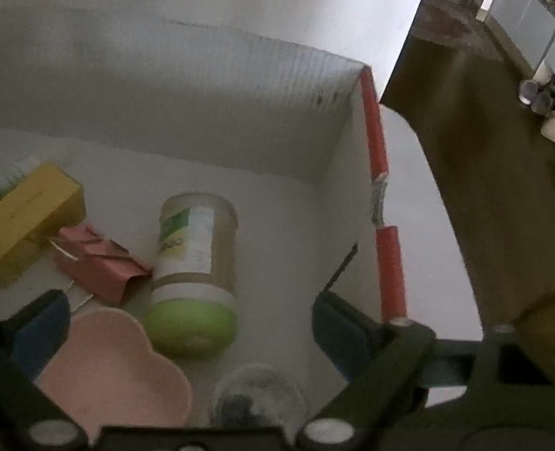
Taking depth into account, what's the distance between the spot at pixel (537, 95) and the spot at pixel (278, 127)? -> Roughly 86.6 inches in a straight line.
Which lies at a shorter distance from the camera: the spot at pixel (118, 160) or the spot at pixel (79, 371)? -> Closer: the spot at pixel (79, 371)
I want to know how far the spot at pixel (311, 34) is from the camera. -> Depth: 42.5 inches.
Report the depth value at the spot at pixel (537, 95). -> Around 78.1 inches.
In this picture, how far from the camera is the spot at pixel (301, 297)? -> Somewhere near 11.1 inches.
